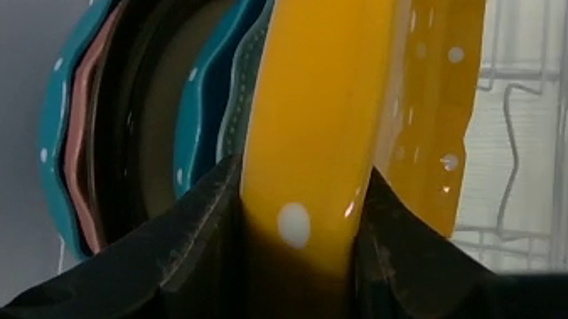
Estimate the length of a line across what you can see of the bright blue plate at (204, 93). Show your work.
Real size ≈ 1.9 cm
Edges: (189, 75), (229, 89)
Size in pixels = √((229 - 189)² + (89 - 75)²) = 42 px
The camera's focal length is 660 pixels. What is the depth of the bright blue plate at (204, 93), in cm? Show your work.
Depth = focal length × real size / size in pixels = 660 × 1.9 / 42 = 29.9 cm
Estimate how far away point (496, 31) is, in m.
0.430
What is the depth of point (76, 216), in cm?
32.5
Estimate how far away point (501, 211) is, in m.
0.418
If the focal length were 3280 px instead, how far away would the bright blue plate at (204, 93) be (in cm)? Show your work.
Depth = focal length × real size / size in pixels = 3280 × 1.9 / 42 = 148.4 cm
